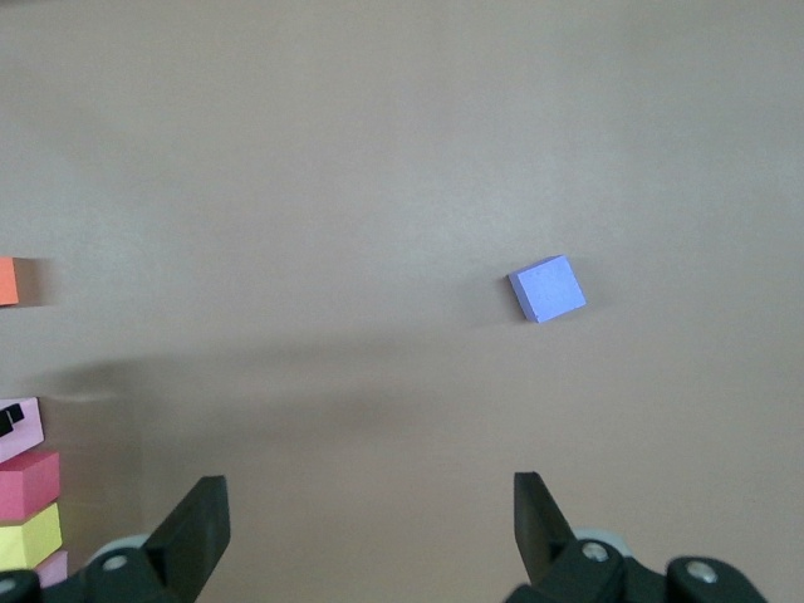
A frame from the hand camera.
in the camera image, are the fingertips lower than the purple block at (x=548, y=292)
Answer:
yes
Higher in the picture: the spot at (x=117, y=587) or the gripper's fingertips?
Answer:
the gripper's fingertips
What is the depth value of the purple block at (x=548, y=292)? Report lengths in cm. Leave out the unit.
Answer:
54.6
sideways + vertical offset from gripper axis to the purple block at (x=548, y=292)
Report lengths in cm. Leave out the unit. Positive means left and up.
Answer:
-17.5, 2.8
